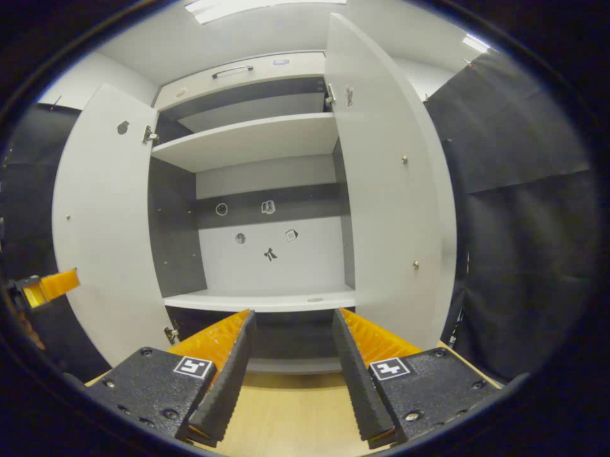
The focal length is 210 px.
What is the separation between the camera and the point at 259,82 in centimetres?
37.8

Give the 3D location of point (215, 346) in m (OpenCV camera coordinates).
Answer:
(-0.048, 0.073, 0.086)

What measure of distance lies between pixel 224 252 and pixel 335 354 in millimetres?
500

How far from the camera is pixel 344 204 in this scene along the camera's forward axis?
0.506 meters

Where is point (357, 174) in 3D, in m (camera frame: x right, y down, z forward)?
(0.082, -0.095, 0.298)

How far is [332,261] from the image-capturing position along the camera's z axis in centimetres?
62.9

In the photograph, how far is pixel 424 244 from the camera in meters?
0.135

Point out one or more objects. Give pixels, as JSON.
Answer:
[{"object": "light wooden floor", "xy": [293, 412]}]

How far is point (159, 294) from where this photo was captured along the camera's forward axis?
391 millimetres

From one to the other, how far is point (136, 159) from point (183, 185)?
22.4 cm

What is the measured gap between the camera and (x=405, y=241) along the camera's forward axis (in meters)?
0.168

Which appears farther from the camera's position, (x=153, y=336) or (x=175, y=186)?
(x=175, y=186)

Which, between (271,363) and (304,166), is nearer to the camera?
(271,363)

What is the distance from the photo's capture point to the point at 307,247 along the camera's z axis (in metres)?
0.631

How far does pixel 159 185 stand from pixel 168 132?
0.627ft

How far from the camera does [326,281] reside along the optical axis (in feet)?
2.079

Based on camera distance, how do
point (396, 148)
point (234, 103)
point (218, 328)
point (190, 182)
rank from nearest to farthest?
point (218, 328), point (396, 148), point (234, 103), point (190, 182)

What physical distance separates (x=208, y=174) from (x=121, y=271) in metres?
0.467
